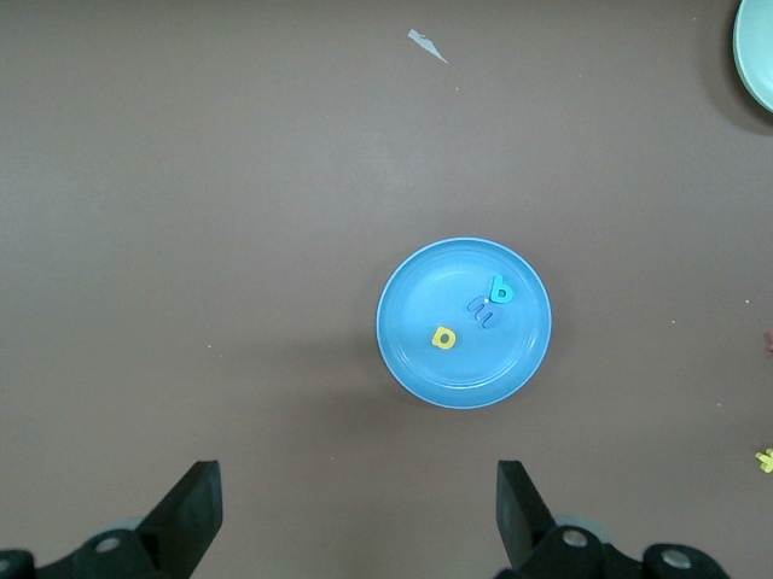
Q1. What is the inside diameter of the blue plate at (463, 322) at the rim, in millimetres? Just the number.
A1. 184

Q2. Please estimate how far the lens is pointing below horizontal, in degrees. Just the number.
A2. 84

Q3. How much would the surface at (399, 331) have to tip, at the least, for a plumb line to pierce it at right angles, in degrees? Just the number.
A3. 19

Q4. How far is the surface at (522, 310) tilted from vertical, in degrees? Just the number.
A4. 77

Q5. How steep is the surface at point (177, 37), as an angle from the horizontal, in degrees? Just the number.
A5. 0

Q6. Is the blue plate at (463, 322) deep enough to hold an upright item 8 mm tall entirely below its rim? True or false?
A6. true

